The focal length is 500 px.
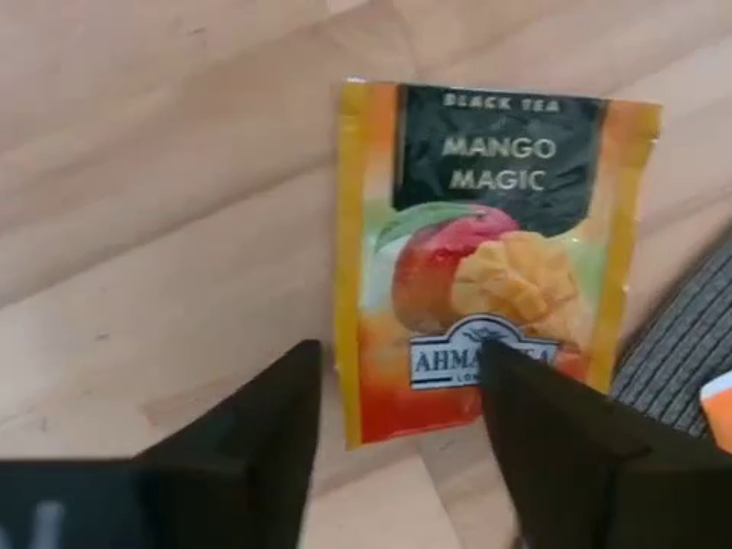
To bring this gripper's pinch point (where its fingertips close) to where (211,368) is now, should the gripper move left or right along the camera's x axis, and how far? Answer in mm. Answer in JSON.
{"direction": "left", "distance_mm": 40}

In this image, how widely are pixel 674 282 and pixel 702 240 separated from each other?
0.011 m

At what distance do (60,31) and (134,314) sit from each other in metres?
0.050

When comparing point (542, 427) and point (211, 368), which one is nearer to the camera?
point (542, 427)

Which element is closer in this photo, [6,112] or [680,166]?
[6,112]

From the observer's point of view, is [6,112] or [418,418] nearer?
[6,112]

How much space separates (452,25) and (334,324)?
61 millimetres

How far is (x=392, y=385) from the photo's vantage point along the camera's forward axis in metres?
0.104

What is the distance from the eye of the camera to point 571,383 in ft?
0.262

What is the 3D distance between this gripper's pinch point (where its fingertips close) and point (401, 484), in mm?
30

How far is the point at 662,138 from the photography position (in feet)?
0.349

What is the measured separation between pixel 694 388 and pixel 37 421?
149 millimetres

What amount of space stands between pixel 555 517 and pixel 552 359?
4.1cm

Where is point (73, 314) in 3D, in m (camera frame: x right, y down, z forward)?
(-0.055, 0.008, 0.092)

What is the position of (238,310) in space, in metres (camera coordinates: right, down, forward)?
(-0.025, 0.007, 0.098)

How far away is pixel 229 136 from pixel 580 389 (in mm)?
74

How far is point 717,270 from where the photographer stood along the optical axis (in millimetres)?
116

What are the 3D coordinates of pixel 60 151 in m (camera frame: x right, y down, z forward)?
(-0.053, -0.021, 0.084)

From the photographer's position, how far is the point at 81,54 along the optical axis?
8.1 centimetres

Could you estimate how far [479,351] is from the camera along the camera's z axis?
10.3 centimetres

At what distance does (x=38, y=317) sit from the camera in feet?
0.297

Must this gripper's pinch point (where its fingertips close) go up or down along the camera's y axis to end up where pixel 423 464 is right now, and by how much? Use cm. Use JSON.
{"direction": "down", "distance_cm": 2.4}

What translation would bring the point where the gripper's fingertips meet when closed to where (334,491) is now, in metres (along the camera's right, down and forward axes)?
(-0.015, 0.030, 0.003)

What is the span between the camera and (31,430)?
95mm

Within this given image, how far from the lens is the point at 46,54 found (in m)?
0.080
